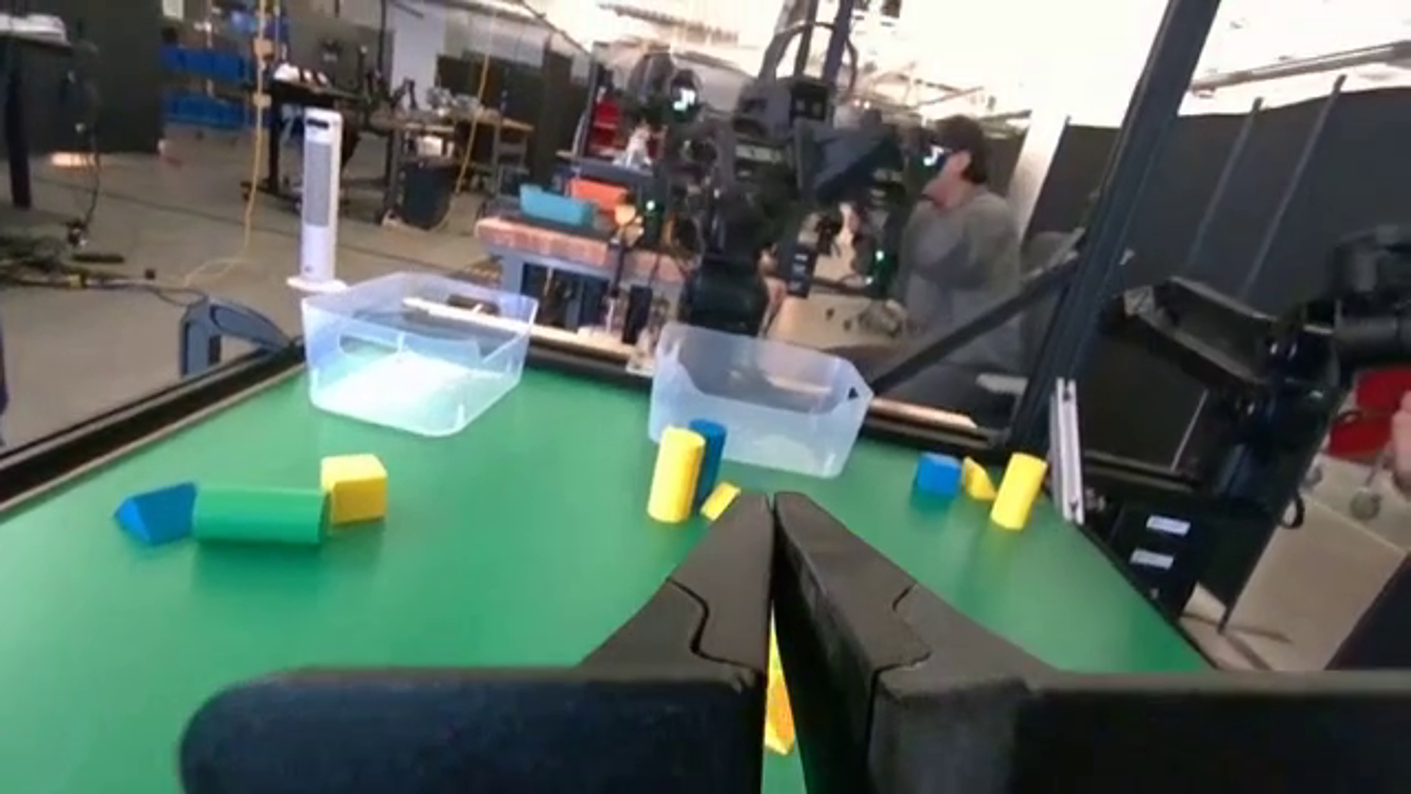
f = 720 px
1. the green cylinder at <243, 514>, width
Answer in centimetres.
around 2.9cm
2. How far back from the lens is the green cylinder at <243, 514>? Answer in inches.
around 15.1in
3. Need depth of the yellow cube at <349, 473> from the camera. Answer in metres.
around 0.433m
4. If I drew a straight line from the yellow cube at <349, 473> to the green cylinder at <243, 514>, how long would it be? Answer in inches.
around 2.4in
